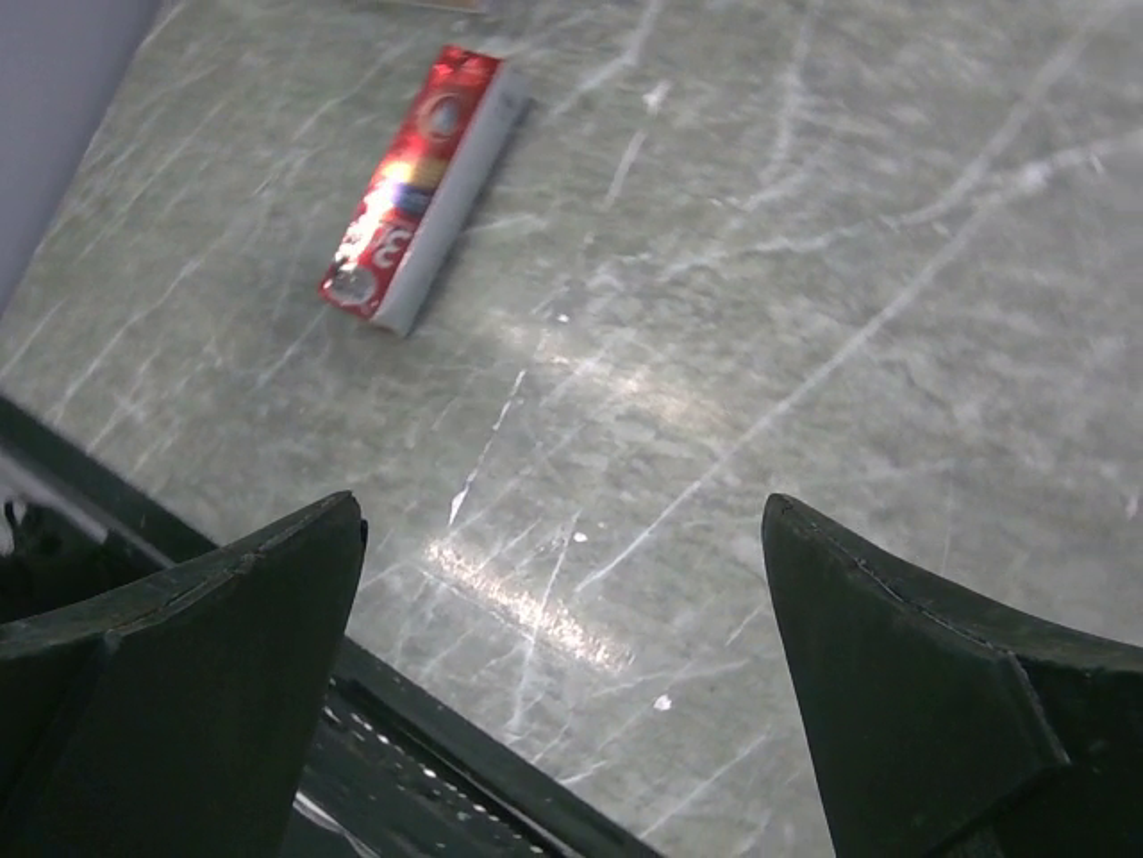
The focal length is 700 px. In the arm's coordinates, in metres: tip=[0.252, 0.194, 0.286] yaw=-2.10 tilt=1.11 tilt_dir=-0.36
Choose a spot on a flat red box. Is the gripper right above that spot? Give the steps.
Flat red box: at (420, 188)
Going straight down, the gripper lands at: (734, 552)
Offset right in the image: about -0.190 m
Offset up in the image: about 0.240 m
Image right, in the arm's axes = (cos(yaw), sin(yaw)) = (cos(-2.10), sin(-2.10)) = (-0.505, -0.863)
Image up, in the arm's axes = (-sin(yaw), cos(yaw)) = (0.863, -0.505)
Move = offset right * image right + offset up * image up = -0.190 * (-0.505, -0.863) + 0.240 * (0.863, -0.505) = (0.303, 0.043) m
Target = tip + move = (0.252, 0.194) + (0.303, 0.043) = (0.555, 0.237) m
Distance to move = sqrt(0.303^2 + 0.043^2) = 0.306 m
Lined up (within 0.02 m)? 0.306 >= 0.02, so no
